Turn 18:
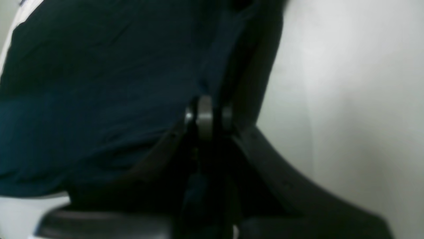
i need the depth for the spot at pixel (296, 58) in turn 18 Approx. 6.1 inches
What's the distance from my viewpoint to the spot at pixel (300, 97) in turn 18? Approx. 5.9 inches
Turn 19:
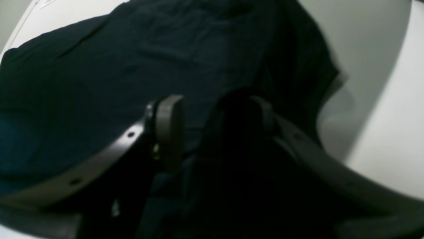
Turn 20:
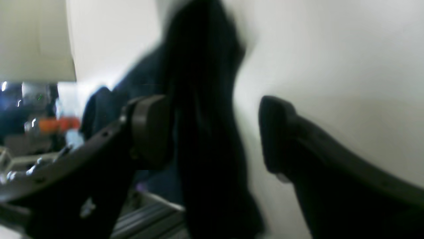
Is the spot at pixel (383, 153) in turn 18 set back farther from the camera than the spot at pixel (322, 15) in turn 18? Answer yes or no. No
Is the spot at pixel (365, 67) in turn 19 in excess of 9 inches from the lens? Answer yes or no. No
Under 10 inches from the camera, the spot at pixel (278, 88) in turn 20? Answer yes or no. Yes
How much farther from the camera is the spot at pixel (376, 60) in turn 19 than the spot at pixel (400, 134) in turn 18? 1.6 inches
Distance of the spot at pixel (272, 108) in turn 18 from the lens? Approx. 6.1 inches
